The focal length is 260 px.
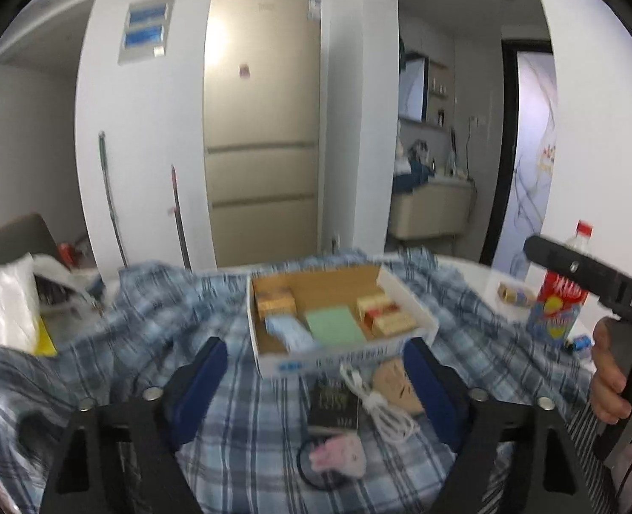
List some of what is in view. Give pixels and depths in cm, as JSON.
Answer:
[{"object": "plush", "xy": [339, 455], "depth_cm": 17.3}]

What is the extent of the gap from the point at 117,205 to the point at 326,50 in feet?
5.605

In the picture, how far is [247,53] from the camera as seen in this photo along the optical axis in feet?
2.750

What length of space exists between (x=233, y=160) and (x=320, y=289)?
832mm

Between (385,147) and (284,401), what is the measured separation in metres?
1.396

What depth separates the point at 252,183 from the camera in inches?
43.54

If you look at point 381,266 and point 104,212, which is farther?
point 104,212

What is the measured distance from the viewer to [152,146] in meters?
1.242

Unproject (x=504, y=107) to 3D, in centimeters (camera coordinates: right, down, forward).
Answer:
(144.2, -117.4, 136.4)

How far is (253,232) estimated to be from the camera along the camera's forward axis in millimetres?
1202

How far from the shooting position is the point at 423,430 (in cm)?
21.2

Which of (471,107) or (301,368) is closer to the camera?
(301,368)

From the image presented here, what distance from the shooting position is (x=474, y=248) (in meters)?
1.973

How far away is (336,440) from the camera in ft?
0.611

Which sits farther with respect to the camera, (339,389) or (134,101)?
(134,101)

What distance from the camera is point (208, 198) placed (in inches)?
41.82

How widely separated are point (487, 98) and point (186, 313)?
93.82 inches

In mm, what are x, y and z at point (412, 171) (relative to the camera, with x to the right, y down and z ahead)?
(571, -512, 1423)
